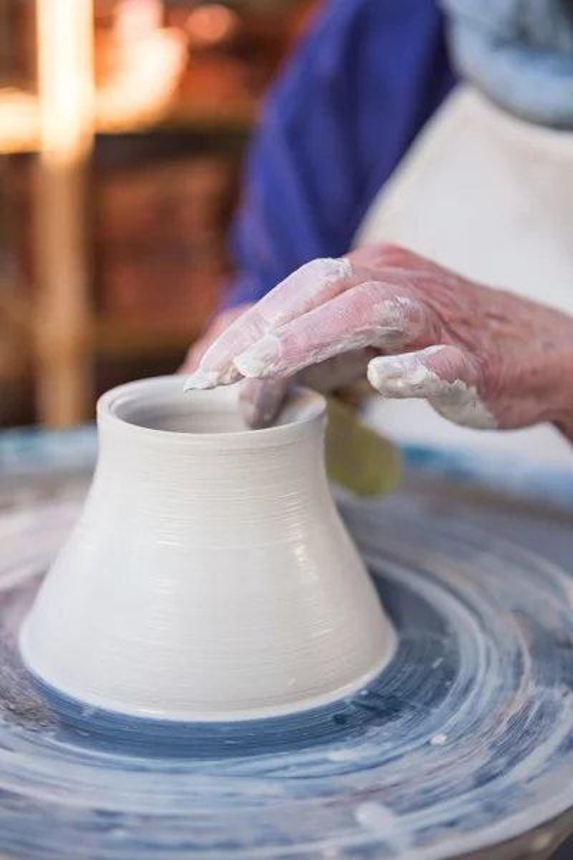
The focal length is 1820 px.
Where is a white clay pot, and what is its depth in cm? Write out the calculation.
Pixel: (206, 566)
Opposite edges: (178, 377), (224, 718)
Apparent span = sqrt((224 - 178)^2 + (718 - 377)^2) = 344 px
Real span ≈ 14.7 cm
Distance = focal length * real span / apparent span = 1820 * 14.7 / 344 = 77.8 cm
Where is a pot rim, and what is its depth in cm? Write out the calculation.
Pixel: (172, 386)
Opposite edges: (98, 406), (324, 423)
Apparent span = sqrt((324 - 98)^2 + (423 - 406)^2) = 227 px
Real span ≈ 10.3 cm
Distance = focal length * real span / apparent span = 1820 * 10.3 / 227 = 82.6 cm
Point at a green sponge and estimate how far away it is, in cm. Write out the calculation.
Pixel: (358, 455)
Opposite edges: (328, 399), (384, 493)
Apparent span = sqrt((384 - 328)^2 + (493 - 399)^2) = 109 px
Real span ≈ 5.8 cm
Distance = focal length * real span / apparent span = 1820 * 5.8 / 109 = 96.8 cm
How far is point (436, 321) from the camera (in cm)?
80.3
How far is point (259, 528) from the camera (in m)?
0.78
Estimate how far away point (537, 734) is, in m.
0.75
